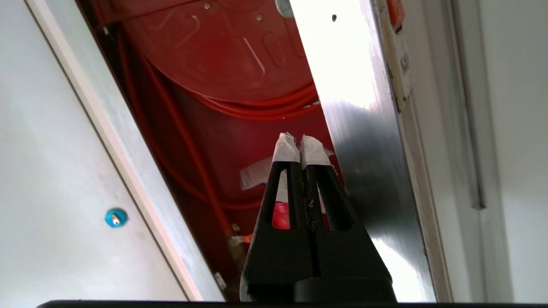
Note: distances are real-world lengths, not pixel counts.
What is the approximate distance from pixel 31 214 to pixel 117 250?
206 mm

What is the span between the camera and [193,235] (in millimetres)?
489

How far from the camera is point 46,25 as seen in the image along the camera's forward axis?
52.6 centimetres

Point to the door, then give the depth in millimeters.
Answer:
(85, 188), 649 millimeters

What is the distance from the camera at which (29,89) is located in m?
0.578

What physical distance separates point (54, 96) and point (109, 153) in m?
0.160

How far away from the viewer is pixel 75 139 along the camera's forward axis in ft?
2.034

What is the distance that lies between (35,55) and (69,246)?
44.3cm

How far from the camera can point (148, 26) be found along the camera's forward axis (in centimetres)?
48.5

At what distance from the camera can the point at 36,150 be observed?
2.004 feet

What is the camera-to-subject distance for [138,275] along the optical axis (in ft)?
2.350

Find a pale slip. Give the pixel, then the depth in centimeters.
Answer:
(257, 173), 56.4 centimeters

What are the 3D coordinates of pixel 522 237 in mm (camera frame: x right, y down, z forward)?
(492, 164, 540)

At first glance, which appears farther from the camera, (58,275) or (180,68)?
(58,275)

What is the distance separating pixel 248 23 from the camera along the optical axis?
506 millimetres

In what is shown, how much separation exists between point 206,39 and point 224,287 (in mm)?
476

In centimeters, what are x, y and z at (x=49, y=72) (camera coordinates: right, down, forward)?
(-47.4, -17.3, 57.6)
